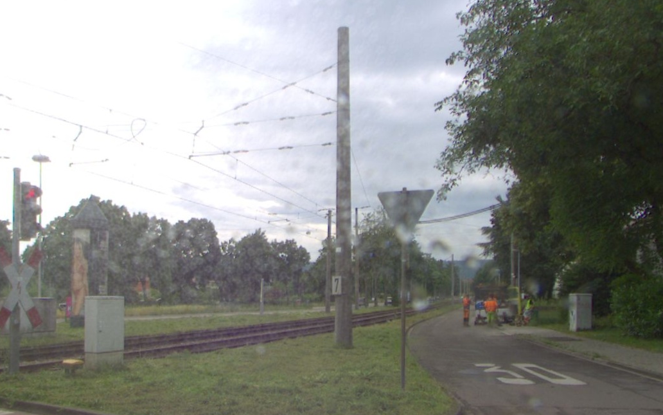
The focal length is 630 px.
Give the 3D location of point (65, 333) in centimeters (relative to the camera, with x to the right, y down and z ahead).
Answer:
(-955, 429, 2128)

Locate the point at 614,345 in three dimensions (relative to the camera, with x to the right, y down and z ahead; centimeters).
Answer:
(882, 425, 2108)

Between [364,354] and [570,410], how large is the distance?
21.1 feet

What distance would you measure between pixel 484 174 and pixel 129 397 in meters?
20.1

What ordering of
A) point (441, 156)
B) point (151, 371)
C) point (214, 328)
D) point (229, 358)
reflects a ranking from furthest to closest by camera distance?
point (214, 328)
point (441, 156)
point (229, 358)
point (151, 371)

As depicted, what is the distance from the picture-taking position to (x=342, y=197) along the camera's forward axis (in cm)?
1835

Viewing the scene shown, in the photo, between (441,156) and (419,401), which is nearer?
(419,401)

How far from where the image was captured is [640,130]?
2113 cm

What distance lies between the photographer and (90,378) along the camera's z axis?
993cm

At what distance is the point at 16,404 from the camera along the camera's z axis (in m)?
7.81

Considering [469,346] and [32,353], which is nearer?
[32,353]

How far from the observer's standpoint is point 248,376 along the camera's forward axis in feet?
34.7

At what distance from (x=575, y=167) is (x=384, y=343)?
1392cm

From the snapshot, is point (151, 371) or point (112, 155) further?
point (112, 155)

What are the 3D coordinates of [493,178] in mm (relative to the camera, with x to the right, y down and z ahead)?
(6152, -978, 25957)

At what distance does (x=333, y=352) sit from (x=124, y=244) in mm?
60971

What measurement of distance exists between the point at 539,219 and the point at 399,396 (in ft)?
124

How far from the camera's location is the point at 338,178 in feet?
60.6

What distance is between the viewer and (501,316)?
3909 centimetres

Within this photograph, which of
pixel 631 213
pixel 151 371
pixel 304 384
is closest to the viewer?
pixel 304 384

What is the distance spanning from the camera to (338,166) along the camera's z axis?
730 inches

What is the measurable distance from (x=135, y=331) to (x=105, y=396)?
669 inches

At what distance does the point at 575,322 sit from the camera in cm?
2811
